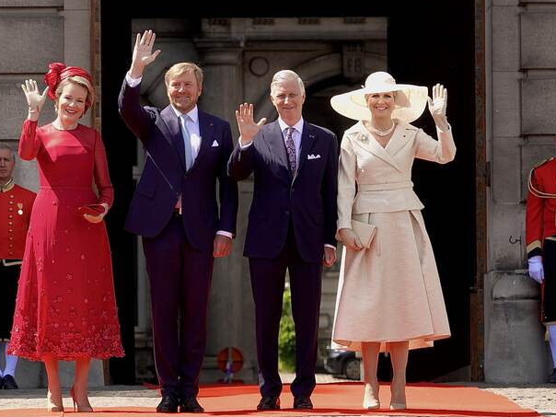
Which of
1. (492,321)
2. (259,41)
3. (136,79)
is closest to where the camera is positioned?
(136,79)

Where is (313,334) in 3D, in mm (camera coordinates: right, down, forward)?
(192, 683, 19047)

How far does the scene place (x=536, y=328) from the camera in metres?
25.3

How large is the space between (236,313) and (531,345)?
21.8 m

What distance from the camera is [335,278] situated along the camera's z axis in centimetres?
6657

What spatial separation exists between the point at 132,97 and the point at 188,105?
1.52 ft

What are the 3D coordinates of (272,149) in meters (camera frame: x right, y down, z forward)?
(-0.03, -0.32, 19.25)

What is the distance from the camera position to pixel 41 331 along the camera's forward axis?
18772mm

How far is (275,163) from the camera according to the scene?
19.2 m

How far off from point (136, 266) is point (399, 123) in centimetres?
2688

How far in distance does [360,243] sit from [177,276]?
40.1 inches

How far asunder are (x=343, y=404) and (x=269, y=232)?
1481 mm

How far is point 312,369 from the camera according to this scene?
18999 mm

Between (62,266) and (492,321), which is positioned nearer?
(62,266)

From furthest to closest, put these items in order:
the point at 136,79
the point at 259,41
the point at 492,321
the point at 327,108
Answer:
1. the point at 327,108
2. the point at 259,41
3. the point at 492,321
4. the point at 136,79

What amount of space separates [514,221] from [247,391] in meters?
3.77

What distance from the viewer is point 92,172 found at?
63.1ft

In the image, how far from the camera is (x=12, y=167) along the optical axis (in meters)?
25.5

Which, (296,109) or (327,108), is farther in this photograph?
(327,108)

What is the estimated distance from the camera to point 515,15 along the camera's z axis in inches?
1027

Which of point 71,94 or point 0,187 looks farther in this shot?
point 0,187

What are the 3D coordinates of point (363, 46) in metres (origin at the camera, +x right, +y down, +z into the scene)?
(1.15, -2.19, 47.58)

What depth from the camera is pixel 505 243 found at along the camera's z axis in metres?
25.9
